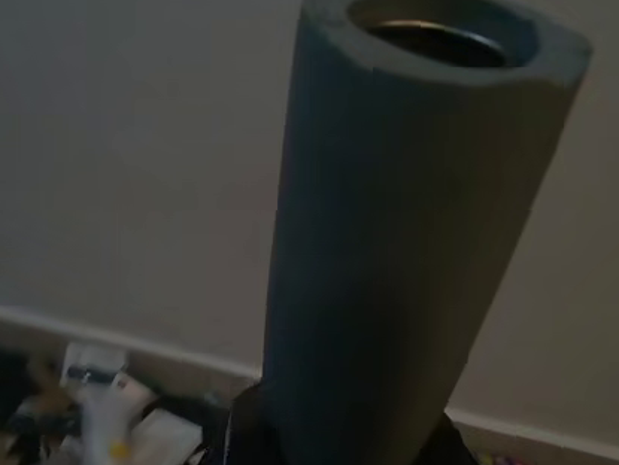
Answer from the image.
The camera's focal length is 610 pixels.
Which is at less depth: point <300, 376> or point <18, 449>? -> Point <300, 376>.
Which one's nearer, point <419, 201> or point <23, 285>? -> Point <419, 201>.
Which one's nearer, point <106, 346> or point <446, 303>? -> Point <446, 303>.
Is point <27, 385> less than 200 centimetres from the camera? -> Yep.
How far are point <23, 285> and point <300, 376> from each other? (in cm) -> 89.5 centimetres.
